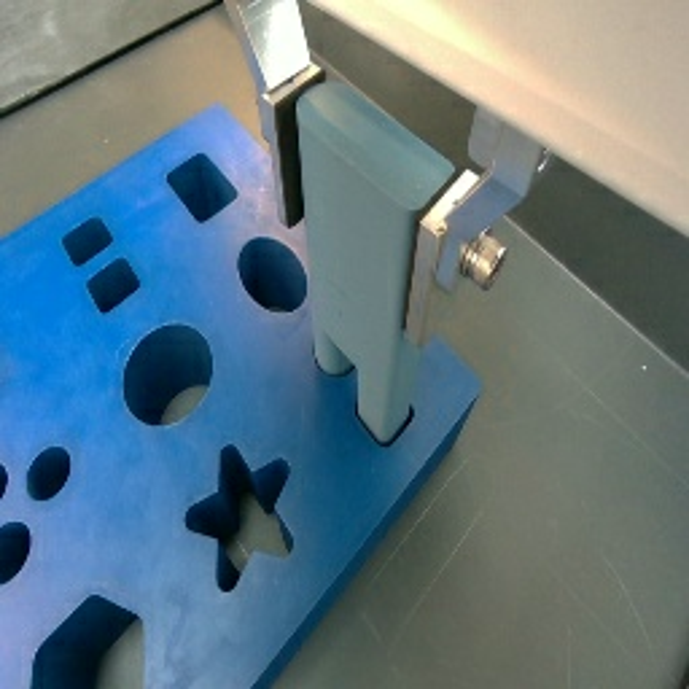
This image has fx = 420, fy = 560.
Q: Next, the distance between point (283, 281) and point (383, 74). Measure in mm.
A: They're about 199 mm apart.
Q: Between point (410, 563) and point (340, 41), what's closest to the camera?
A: The closer one is point (410, 563).
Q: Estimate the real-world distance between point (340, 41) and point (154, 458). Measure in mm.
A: Around 333 mm.
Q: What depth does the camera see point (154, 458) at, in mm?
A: Roughly 187 mm.
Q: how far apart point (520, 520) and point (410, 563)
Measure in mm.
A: It's about 66 mm.
